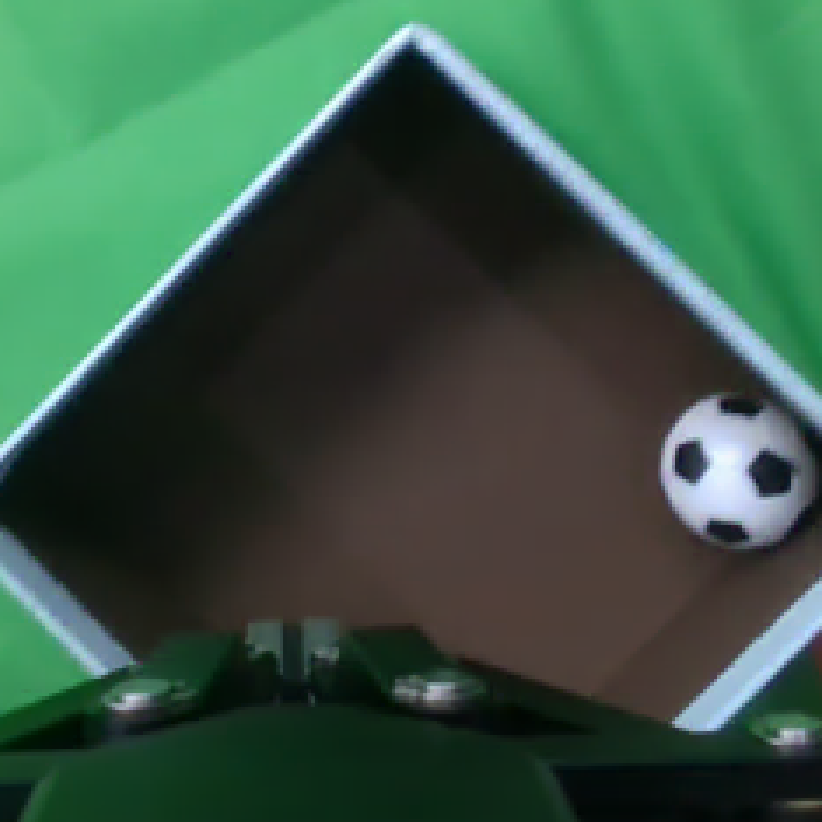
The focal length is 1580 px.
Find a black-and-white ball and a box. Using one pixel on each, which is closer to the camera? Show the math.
Black-and-white ball: pixel (743, 477), depth ≈ 35.4 cm
Box: pixel (348, 442), depth ≈ 39.7 cm
Comparison: 35.4 < 39.7
Answer: black-and-white ball
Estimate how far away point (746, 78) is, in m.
0.389
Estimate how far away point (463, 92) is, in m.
0.388
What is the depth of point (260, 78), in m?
0.402
